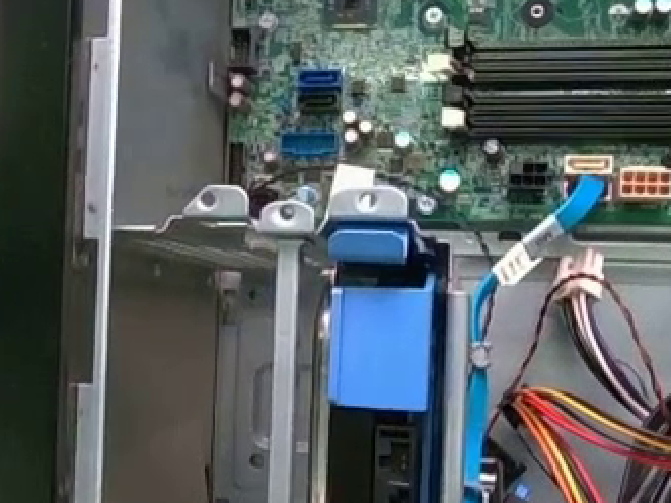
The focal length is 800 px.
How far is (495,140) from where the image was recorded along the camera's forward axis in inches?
11.96

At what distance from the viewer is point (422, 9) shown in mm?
323

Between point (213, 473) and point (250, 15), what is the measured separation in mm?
190

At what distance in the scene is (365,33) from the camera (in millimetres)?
326

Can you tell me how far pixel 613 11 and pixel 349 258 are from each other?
0.638 feet

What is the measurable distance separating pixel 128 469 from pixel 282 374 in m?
0.09

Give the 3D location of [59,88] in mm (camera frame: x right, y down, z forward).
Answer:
(-60, -35, 174)

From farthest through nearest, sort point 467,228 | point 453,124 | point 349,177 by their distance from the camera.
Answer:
point 467,228 > point 453,124 > point 349,177

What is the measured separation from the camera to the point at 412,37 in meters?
0.32

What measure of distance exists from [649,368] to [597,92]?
0.344ft

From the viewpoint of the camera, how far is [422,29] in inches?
12.70

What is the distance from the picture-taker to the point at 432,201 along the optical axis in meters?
0.31

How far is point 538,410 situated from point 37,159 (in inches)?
7.08

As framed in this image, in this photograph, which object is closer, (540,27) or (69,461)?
(69,461)

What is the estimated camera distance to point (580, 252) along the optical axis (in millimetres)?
311

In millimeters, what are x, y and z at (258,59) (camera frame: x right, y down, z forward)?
(-31, -77, 331)

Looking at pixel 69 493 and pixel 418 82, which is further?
pixel 418 82

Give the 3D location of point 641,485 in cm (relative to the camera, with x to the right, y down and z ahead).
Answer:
(9.7, 7.4, 25.2)

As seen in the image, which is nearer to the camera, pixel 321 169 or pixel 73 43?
pixel 73 43

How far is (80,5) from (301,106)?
5.94 inches

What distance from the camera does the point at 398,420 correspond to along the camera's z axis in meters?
0.18

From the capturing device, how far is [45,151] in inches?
6.82

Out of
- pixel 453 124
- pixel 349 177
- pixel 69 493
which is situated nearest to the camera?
pixel 69 493
